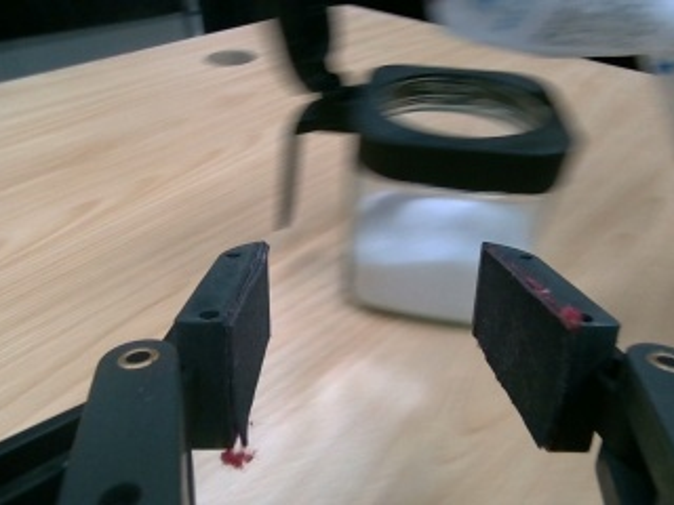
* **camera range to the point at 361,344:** 0.184 meters
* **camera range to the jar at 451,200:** 0.153 meters
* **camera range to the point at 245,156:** 0.299 meters
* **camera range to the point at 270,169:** 0.287 meters
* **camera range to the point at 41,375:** 0.169 meters
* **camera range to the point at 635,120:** 0.352 meters
